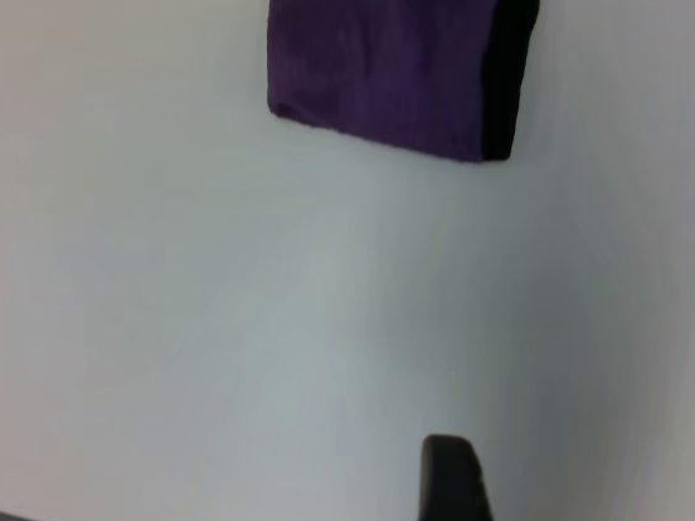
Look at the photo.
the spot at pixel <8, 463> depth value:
352 millimetres
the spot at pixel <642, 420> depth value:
346 millimetres
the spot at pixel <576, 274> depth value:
346 millimetres
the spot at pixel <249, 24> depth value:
349 millimetres
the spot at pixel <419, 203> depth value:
347 millimetres
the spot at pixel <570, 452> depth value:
347 millimetres
